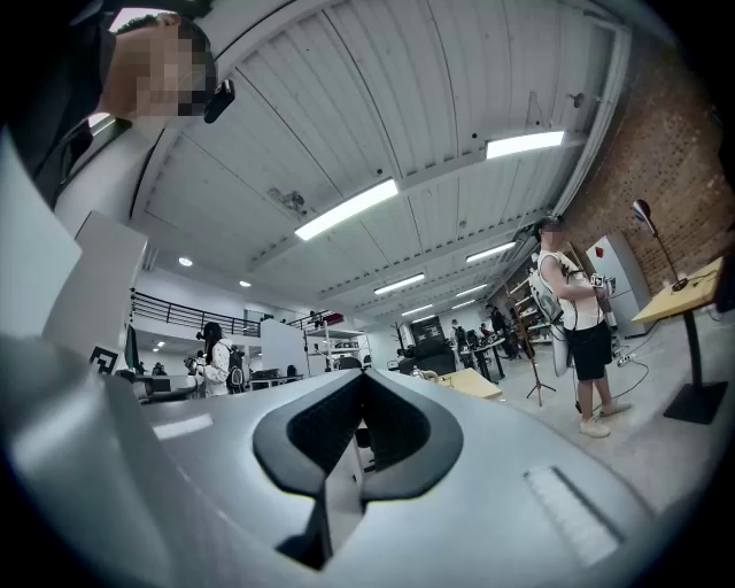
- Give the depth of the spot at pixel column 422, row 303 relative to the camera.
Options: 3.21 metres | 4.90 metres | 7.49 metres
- 4.90 metres
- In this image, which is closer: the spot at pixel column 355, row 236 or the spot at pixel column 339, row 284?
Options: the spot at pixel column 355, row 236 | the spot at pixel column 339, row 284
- the spot at pixel column 355, row 236
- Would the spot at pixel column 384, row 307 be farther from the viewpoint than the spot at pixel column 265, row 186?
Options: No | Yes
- Yes
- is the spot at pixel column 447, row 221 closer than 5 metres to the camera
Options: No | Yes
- Yes
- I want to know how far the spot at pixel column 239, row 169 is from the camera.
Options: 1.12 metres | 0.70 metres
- 1.12 metres
